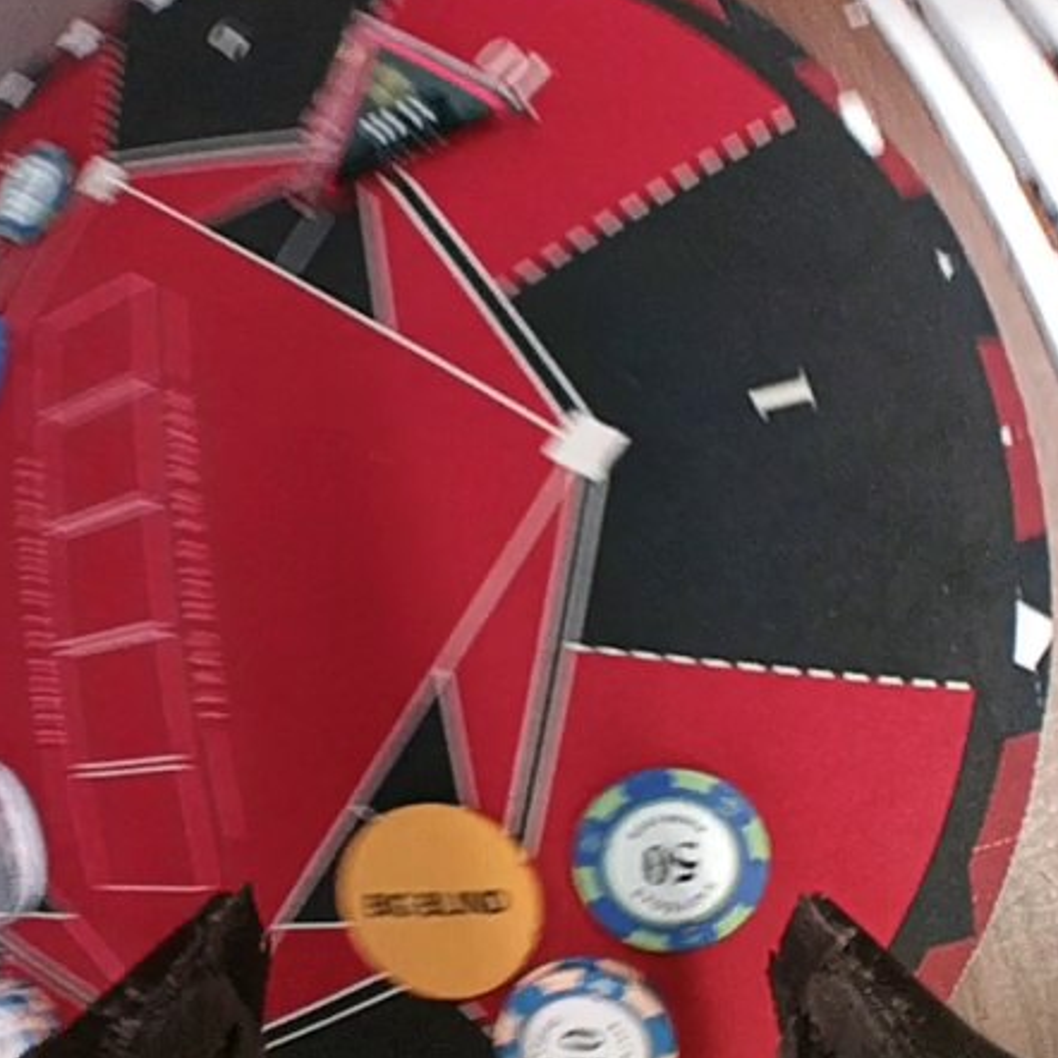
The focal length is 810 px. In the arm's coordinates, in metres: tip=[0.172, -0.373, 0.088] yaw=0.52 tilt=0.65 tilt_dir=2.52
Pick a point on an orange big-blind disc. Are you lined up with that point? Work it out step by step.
Orange big-blind disc: pixel (436, 886)
Where the gripper would land if lowered straight down: (618, 835)
Offset right in the picture: about -0.043 m
Offset up in the picture: about -0.016 m
Picture right, in the arm's axes = (cos(yaw), sin(yaw)) = (cos(0.52), sin(0.52)) = (0.868, 0.497)
Picture up, in the arm's axes = (-sin(yaw), cos(yaw)) = (-0.497, 0.868)
Move = offset right * picture right + offset up * picture up = -0.043 * (0.868, 0.497) + (-0.016) * (-0.497, 0.868) = (-0.029, -0.035) m
Goal = tip + move = (0.172, -0.373) + (-0.029, -0.035) = (0.143, -0.408) m
Length of the move = sqrt((-0.029)^2 + (-0.035)^2) = 0.045 m
Lined up (within 0.02 m)? 0.045 >= 0.02, so no
